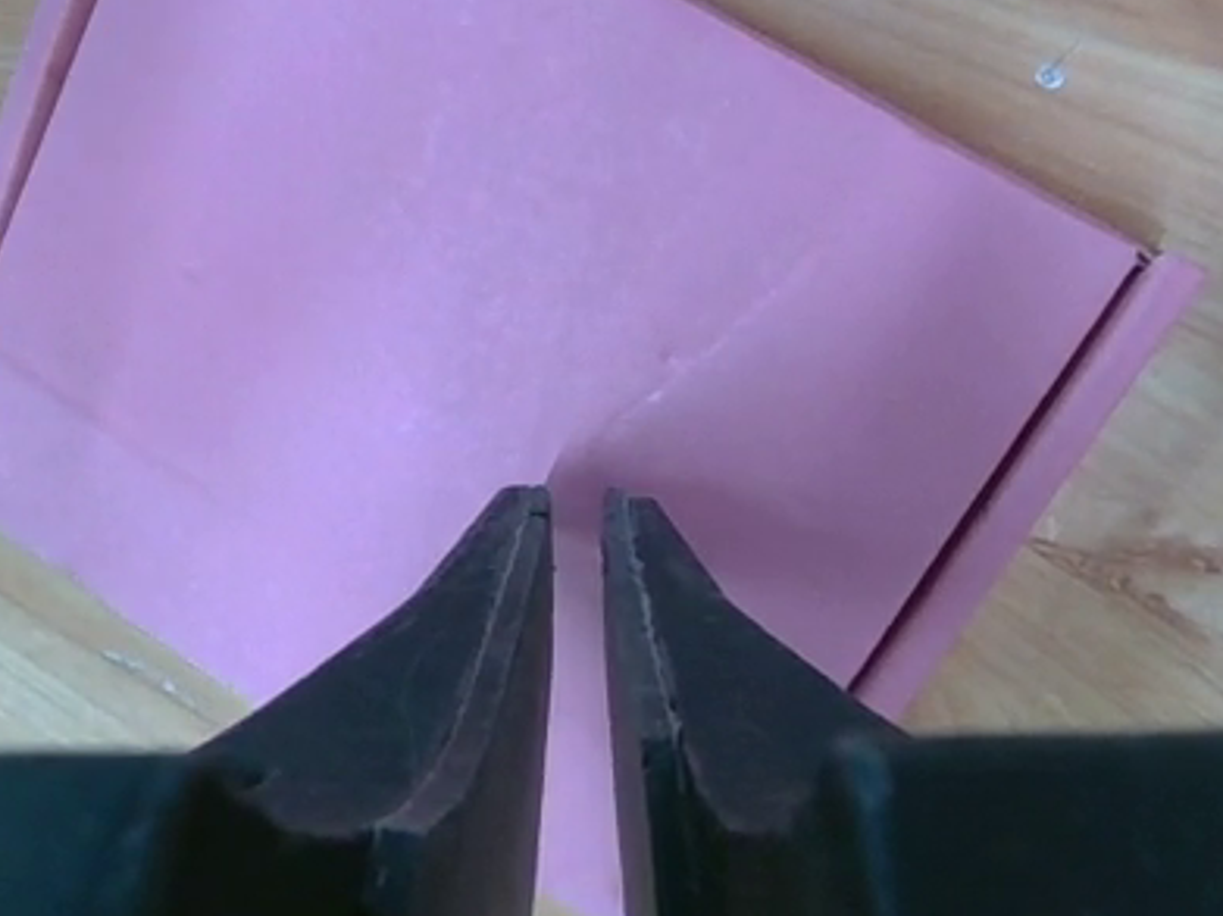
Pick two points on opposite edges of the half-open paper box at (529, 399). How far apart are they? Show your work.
True size ≈ 12.9 cm
Endpoints: (3, 115), (958, 631)
Size in pixels = √((958 − 3)² + (631 − 115)²) = 1085 px
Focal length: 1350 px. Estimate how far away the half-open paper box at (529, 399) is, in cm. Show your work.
Distance = focal length × true size / size in pixels = 1350 × 12.9 / 1085 = 16.1 cm
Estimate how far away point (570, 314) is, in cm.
14.9
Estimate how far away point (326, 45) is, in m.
0.154
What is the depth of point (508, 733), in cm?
9.9
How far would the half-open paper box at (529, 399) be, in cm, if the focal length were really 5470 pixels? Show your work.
Distance = focal length × true size / size in pixels = 5470 × 12.9 / 1085 = 65.0 cm
